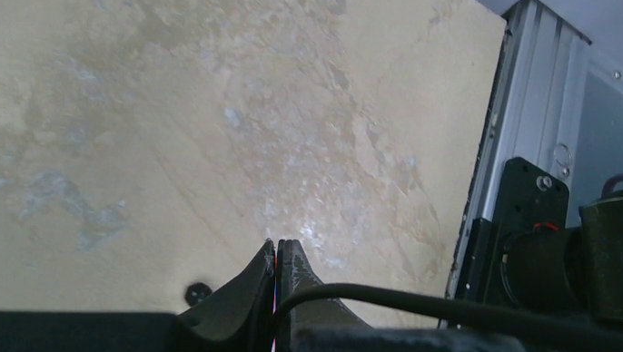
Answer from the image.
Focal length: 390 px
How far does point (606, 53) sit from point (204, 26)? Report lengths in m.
about 0.451m

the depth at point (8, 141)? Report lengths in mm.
about 225mm

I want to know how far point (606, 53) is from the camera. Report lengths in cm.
about 45.4cm

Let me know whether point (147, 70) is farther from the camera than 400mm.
no

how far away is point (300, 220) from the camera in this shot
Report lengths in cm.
about 27.9cm

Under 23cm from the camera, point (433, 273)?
no

